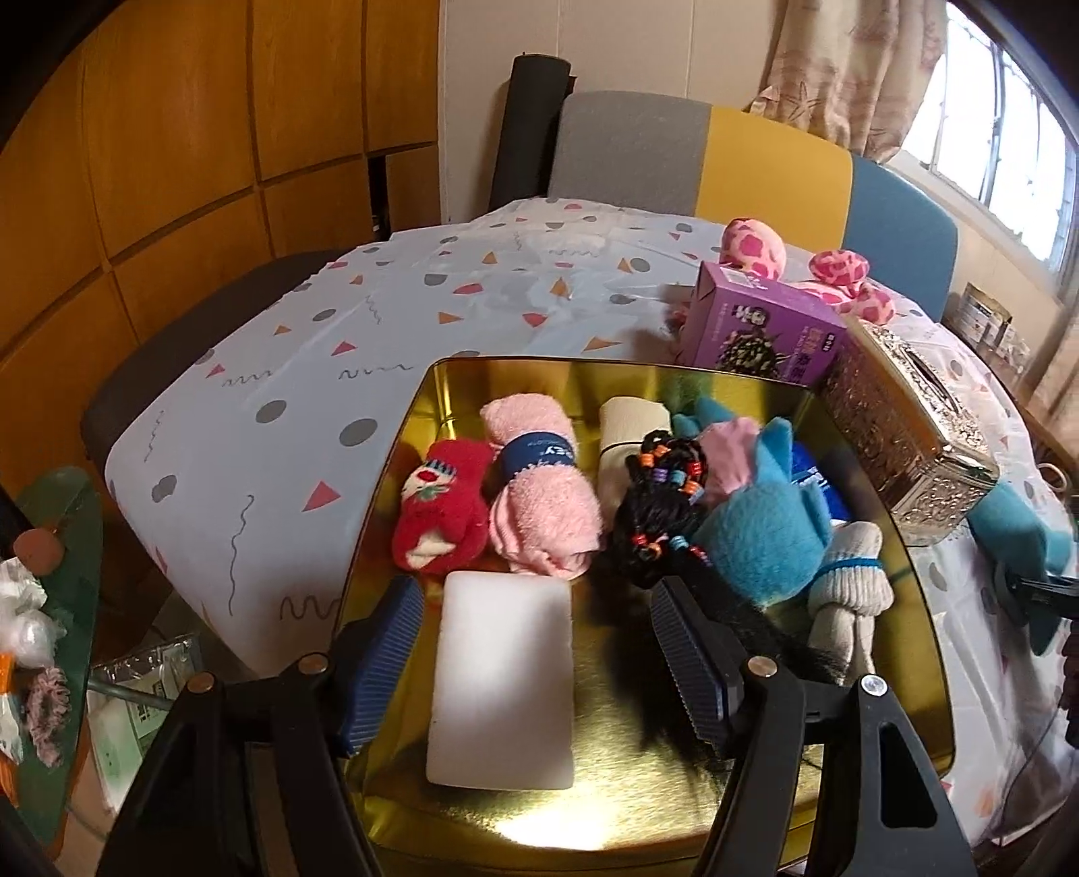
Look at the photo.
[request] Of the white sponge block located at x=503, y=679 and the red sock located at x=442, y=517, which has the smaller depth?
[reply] the white sponge block
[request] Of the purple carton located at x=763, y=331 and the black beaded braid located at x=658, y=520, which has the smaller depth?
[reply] the black beaded braid
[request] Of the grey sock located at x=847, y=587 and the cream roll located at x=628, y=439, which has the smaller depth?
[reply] the grey sock
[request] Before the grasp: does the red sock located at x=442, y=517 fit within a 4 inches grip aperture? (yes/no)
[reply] yes
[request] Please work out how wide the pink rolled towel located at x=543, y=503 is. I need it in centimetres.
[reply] 4.6 centimetres
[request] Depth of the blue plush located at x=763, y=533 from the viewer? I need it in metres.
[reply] 0.163 metres
